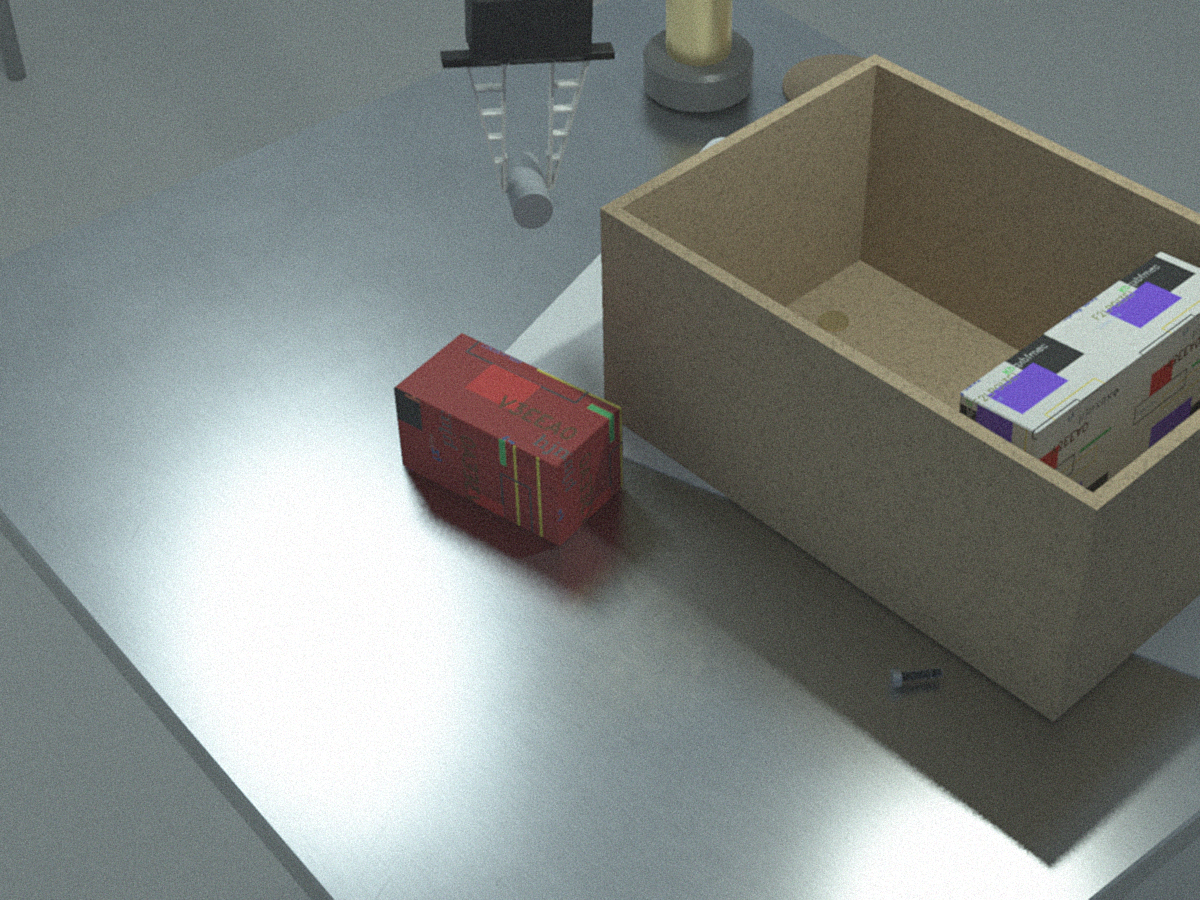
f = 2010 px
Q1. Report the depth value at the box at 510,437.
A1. ~1.25 m.

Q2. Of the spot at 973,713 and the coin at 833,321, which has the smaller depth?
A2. The spot at 973,713.

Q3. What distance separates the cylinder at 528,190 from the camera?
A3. ~1.34 m.

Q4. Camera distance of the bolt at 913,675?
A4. ~1.18 m.

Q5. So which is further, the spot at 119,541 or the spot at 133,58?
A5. The spot at 133,58.

